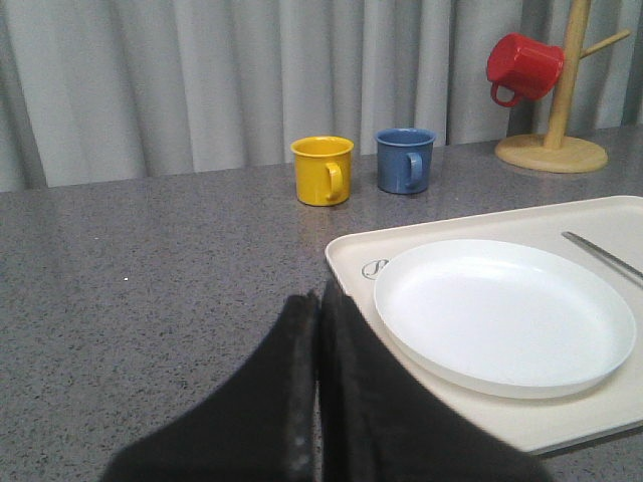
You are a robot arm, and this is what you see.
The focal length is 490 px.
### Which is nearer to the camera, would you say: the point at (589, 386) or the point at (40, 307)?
the point at (589, 386)

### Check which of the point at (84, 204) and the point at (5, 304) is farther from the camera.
the point at (84, 204)

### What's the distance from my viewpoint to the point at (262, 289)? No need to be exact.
around 0.44 m

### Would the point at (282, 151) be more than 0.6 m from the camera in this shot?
yes

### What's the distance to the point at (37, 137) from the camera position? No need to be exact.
around 0.67 m

